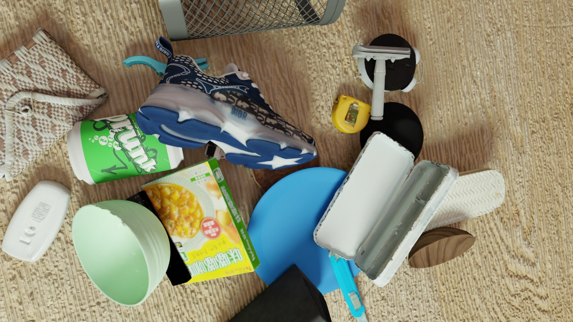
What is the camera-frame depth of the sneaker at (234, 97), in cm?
57.3
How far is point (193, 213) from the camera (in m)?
0.583
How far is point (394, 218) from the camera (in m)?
0.562
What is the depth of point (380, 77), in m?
0.634
